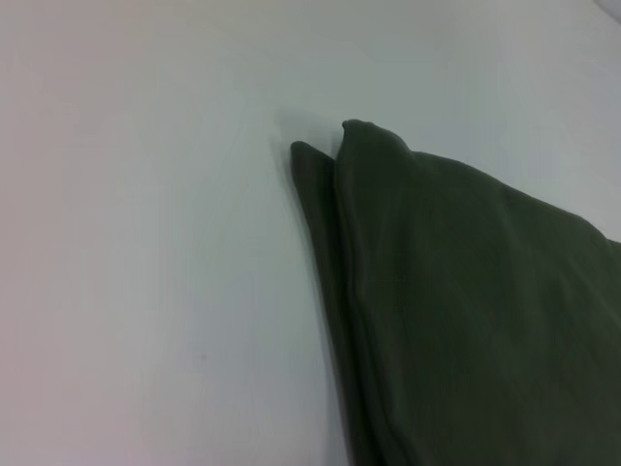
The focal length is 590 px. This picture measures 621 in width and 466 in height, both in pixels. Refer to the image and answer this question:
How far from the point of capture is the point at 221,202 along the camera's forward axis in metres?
0.24

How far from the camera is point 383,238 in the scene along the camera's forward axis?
254 millimetres

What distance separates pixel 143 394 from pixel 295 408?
5.5cm

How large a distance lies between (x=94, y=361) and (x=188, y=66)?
0.498ft

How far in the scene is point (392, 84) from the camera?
38.4 cm

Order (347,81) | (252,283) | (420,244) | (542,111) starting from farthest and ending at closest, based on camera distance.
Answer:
(542,111) → (347,81) → (420,244) → (252,283)

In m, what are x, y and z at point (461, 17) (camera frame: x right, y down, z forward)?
(0.142, -0.198, 0.538)

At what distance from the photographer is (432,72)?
1.424 feet

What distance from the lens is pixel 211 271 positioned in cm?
21.6

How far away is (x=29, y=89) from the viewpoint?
0.692 feet

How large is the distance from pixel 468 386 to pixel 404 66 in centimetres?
25.3

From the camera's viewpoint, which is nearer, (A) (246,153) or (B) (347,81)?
(A) (246,153)

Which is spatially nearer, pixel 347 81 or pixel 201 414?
pixel 201 414

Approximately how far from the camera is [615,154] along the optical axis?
23.44 inches

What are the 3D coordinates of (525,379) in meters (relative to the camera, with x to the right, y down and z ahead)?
(0.093, 0.060, 0.251)

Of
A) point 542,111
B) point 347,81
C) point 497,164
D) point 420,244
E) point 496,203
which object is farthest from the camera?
point 542,111

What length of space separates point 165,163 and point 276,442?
4.40 inches

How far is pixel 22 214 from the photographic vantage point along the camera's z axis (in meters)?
0.18

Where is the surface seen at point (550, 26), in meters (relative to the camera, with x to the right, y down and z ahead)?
(0.295, -0.252, 0.715)

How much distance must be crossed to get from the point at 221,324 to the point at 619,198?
0.46m

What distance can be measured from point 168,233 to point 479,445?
13.7 cm

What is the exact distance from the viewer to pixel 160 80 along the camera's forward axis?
0.26 m

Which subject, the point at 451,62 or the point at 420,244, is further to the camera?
the point at 451,62
